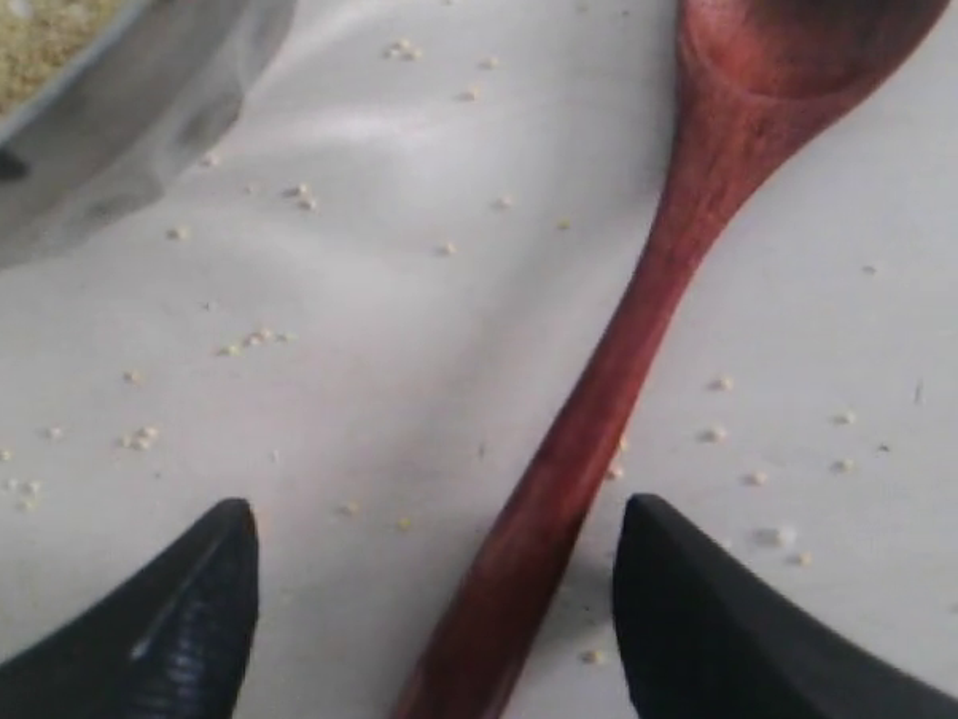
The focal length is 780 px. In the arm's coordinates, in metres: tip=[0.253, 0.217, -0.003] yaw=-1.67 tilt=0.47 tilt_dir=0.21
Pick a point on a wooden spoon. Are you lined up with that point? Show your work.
Wooden spoon: pixel (772, 70)
Going straight down, the gripper lands at: (449, 547)
Error right in the picture ≈ 0.051 m
Error up in the picture ≈ 0.077 m
Picture right, in the arm's axes = (cos(yaw), sin(yaw)) = (cos(-1.67), sin(-1.67)) = (-0.099, -0.995)
Picture up, in the arm's axes = (-sin(yaw), cos(yaw)) = (0.995, -0.099)
Move = error right · picture right + error up · picture up = 0.051 · (-0.099, -0.995) + 0.077 · (0.995, -0.099) = (0.072, -0.058) m
New position = tip + move = (0.253, 0.217) + (0.072, -0.058) = (0.325, 0.159) m
Distance to move = √(0.072² + (-0.058)²) = 0.092 m
Lined up (within 0.02 m)? 0.092 ≥ 0.02, so no
